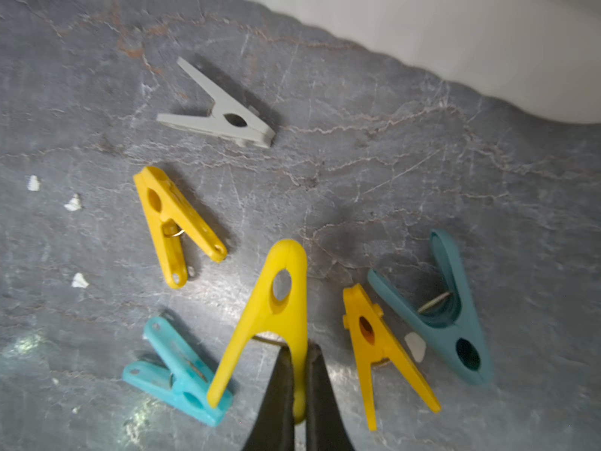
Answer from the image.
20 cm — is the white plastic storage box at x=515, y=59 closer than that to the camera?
Yes

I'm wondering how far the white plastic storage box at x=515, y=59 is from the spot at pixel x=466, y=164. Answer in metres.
Approximately 0.039 m

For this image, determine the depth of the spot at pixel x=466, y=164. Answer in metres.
Approximately 0.107 m

